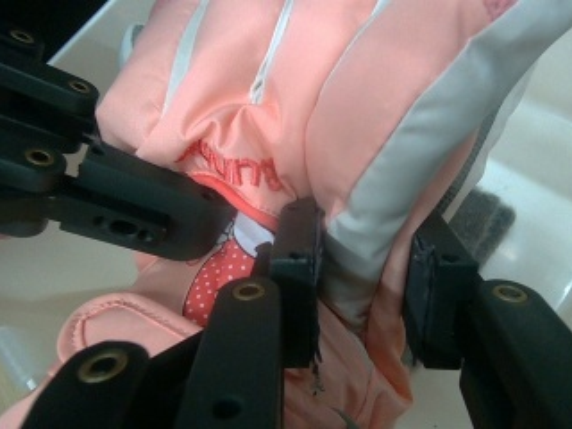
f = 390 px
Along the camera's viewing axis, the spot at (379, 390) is 3.5 in out.
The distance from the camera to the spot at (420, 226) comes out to 3.3 in.
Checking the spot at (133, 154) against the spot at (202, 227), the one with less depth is the spot at (202, 227).
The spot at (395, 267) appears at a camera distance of 3.4 in.
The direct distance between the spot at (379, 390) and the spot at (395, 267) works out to 1.2 in.
